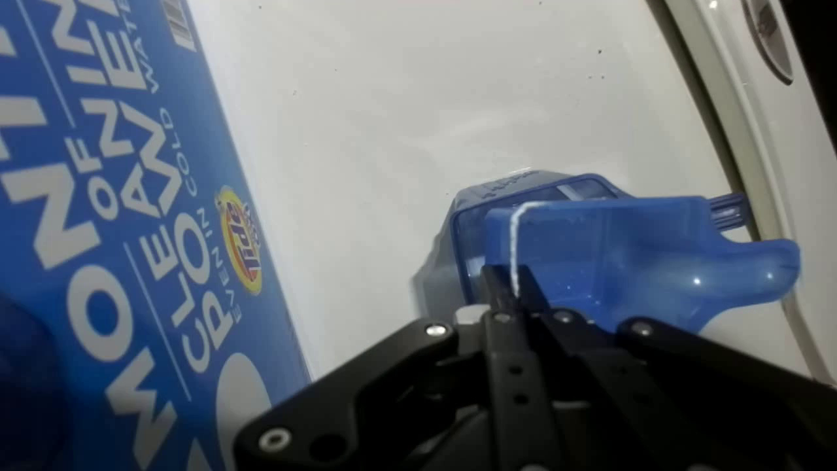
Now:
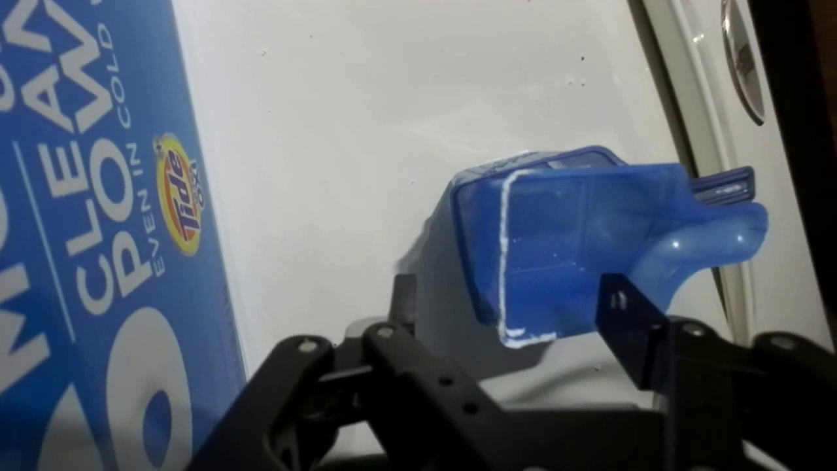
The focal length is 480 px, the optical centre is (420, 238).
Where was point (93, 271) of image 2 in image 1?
[193, 334]
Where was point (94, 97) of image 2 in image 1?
[168, 178]
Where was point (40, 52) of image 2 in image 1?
[126, 156]
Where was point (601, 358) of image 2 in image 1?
hidden
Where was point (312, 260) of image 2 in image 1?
[362, 278]
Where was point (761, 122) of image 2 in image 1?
[789, 81]
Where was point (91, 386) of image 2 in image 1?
[208, 438]
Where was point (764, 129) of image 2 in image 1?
[795, 88]
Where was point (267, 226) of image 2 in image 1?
[316, 251]
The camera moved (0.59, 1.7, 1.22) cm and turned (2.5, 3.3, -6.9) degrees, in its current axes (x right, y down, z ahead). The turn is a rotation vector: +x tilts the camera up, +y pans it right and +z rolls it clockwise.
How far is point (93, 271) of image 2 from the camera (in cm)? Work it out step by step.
Same point in image 1: (193, 334)
Lens distortion: small
With the camera's turn undone = (193, 334) rotated by (-2.5, -3.3, 6.9) degrees = (144, 328)
Shift in y = 328 - 271 = 57 px
Pixels from centre = 328 - 238 = 90 px
Depth = (focal length · move down - pixels from centre · move ahead) / shift = (480 · 1.7 - 90 · 1.22) / 57 = (816 - 109.8) / 57 = 706.2 / 57 = 12.4 cm
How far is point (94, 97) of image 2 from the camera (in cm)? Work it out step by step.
Same point in image 1: (168, 178)
Lens distortion: small
With the camera's turn undone = (168, 178) rotated by (-2.5, -3.3, 6.9) degrees = (141, 165)
Shift in y = 165 - 97 = 68 px
Pixels from centre = 165 - 238 = -73 px
Depth = (focal length · move down - pixels from centre · move ahead) / shift = (480 · 1.7 - (-73) · 1.22) / 68 = (816 - (-89.06)) / 68 = 905.06 / 68 = 13.3 cm
